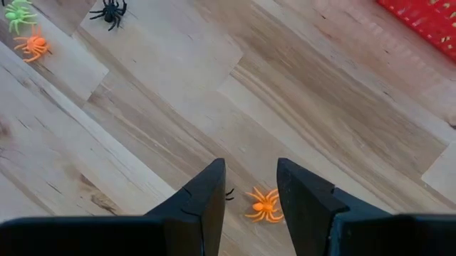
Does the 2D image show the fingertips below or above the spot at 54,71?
below
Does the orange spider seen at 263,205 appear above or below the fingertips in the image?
below
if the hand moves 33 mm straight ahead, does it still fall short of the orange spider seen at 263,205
yep
